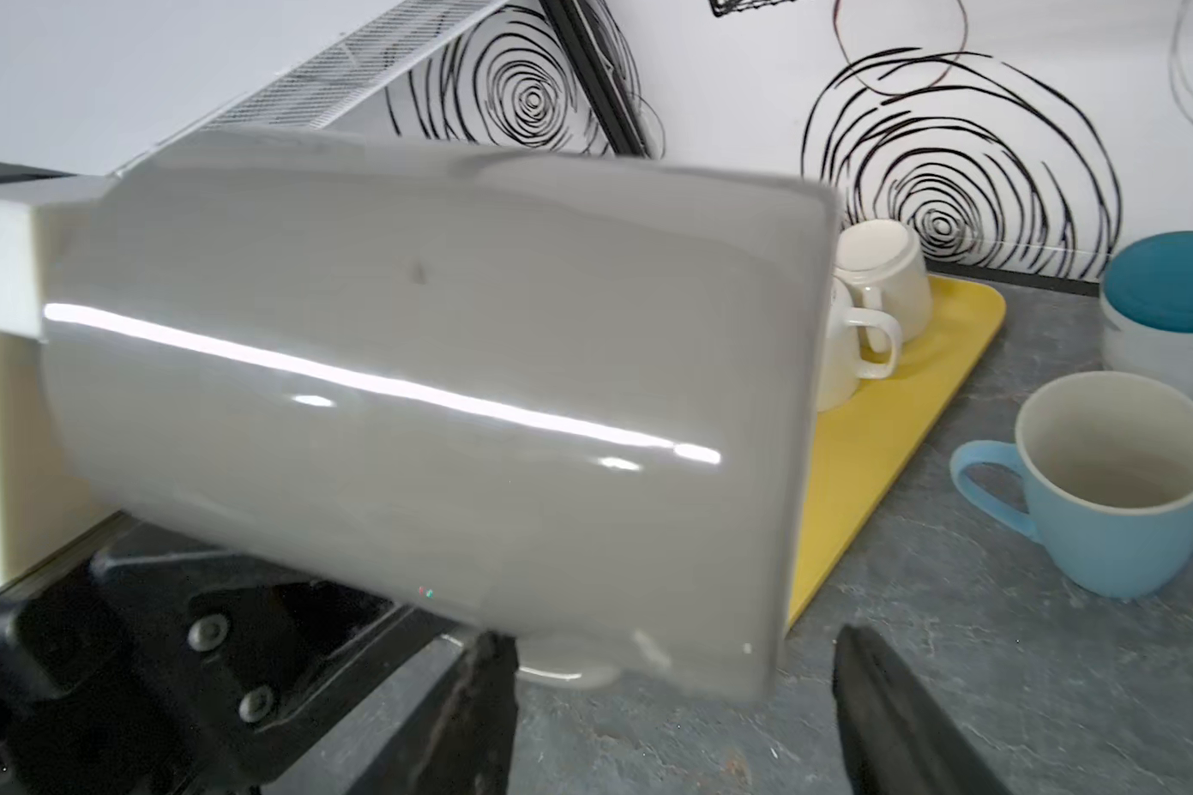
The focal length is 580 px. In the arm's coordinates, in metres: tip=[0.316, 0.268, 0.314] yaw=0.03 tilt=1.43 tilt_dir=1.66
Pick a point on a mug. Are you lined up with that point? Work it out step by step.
Mug: pixel (422, 388)
Going straight down, the gripper lands at: (668, 656)
Error right in the picture ~ -0.011 m
Error up in the picture ~ 0.010 m
Picture right, in the arm's axes = (cos(yaw), sin(yaw)) = (cos(0.03), sin(0.03)) = (1.000, 0.030)
Picture up, in the arm's axes = (-sin(yaw), cos(yaw)) = (-0.030, 1.000)
Move = error right * picture right + error up * picture up = -0.011 * (1.000, 0.030) + 0.010 * (-0.030, 1.000) = (-0.011, 0.010) m
Target = tip + move = (0.316, 0.268) + (-0.011, 0.010) = (0.305, 0.278) m
Length of the move = sqrt((-0.011)**2 + 0.010**2) = 0.015 m
Lined up (within 0.02 m)? 0.015 < 0.02, so yes
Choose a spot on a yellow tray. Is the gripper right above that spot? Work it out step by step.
Yellow tray: pixel (876, 458)
Going straight down, the gripper lands at: (668, 656)
Error right in the picture ~ 0.053 m
Error up in the picture ~ 0.262 m
Picture right, in the arm's axes = (cos(yaw), sin(yaw)) = (cos(0.03), sin(0.03)) = (1.000, 0.030)
Picture up, in the arm's axes = (-sin(yaw), cos(yaw)) = (-0.030, 1.000)
Move = error right * picture right + error up * picture up = 0.053 * (1.000, 0.030) + 0.262 * (-0.030, 1.000) = (0.045, 0.264) m
Target = tip + move = (0.316, 0.268) + (0.045, 0.264) = (0.361, 0.532) m
Length of the move = sqrt(0.045**2 + 0.264**2) = 0.268 m
Lined up (within 0.02 m)? 0.268 >= 0.02, so no
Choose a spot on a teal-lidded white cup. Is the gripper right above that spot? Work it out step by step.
Teal-lidded white cup: pixel (1189, 325)
Going straight down, the gripper lands at: (668, 656)
Error right in the picture ~ 0.245 m
Error up in the picture ~ 0.228 m
Picture right, in the arm's axes = (cos(yaw), sin(yaw)) = (cos(0.03), sin(0.03)) = (1.000, 0.030)
Picture up, in the arm's axes = (-sin(yaw), cos(yaw)) = (-0.030, 1.000)
Move = error right * picture right + error up * picture up = 0.245 * (1.000, 0.030) + 0.228 * (-0.030, 1.000) = (0.238, 0.235) m
Target = tip + move = (0.316, 0.268) + (0.238, 0.235) = (0.554, 0.503) m
Length of the move = sqrt(0.238**2 + 0.235**2) = 0.334 m
Lined up (within 0.02 m)? 0.334 >= 0.02, so no
